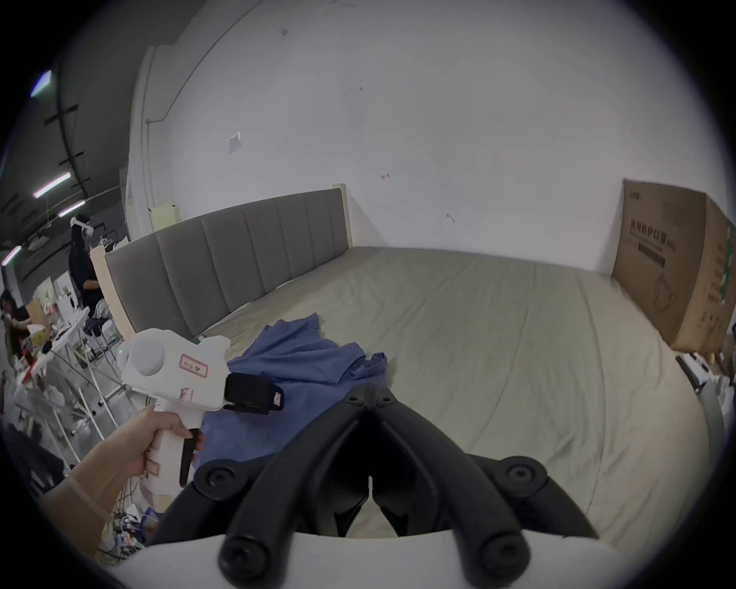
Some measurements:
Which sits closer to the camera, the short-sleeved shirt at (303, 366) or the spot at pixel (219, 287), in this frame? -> short-sleeved shirt at (303, 366)
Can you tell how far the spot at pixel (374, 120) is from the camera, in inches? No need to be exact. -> 35
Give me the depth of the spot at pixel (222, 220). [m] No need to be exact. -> 0.59
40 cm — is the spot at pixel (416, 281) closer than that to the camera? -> Nope.
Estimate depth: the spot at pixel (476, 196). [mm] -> 866
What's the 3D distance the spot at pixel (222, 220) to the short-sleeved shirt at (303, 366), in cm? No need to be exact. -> 55
